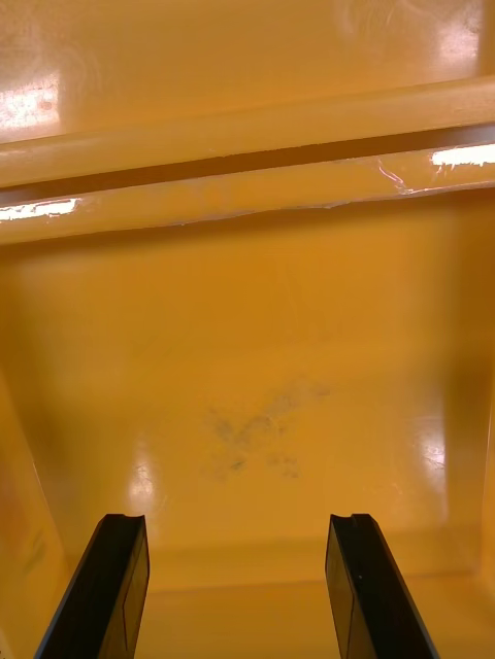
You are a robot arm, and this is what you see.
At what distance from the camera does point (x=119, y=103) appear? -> 20 centimetres
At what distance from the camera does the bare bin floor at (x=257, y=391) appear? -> 25 centimetres
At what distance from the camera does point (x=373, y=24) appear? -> 19 centimetres
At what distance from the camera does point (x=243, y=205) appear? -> 16 centimetres
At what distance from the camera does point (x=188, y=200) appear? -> 15 centimetres
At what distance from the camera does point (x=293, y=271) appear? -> 23 centimetres
